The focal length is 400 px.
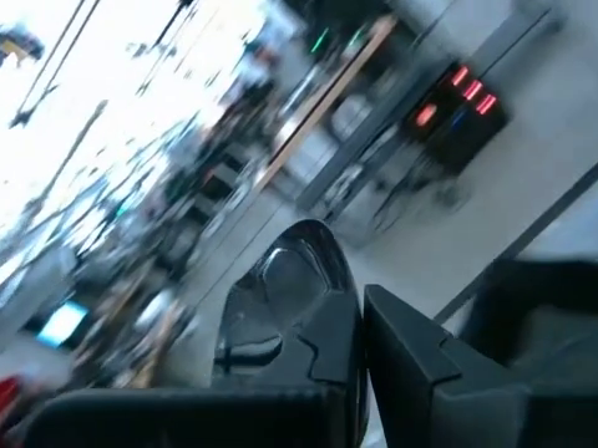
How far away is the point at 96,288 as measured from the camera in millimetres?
3874

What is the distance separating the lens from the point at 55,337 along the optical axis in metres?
3.778

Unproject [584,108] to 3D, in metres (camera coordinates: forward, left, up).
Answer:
(1.793, -1.322, 0.533)

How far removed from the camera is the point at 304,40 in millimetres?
2786

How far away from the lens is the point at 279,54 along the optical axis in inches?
112.65

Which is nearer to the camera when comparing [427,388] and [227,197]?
[427,388]

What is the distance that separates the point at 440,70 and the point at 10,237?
148.67 inches

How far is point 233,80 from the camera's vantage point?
3.090m

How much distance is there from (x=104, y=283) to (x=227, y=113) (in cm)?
201.3

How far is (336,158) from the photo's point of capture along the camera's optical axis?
8.271 ft

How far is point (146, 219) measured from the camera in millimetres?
3671

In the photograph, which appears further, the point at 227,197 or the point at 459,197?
the point at 227,197

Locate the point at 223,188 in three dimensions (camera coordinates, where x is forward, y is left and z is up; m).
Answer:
(3.487, 0.640, 0.303)

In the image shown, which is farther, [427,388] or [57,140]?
[57,140]

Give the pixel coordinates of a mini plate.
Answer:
(283,293)

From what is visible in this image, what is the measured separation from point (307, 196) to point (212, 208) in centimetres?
125.7

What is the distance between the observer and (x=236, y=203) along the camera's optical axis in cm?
353.5

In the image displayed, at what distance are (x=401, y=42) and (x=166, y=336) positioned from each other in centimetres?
224.6
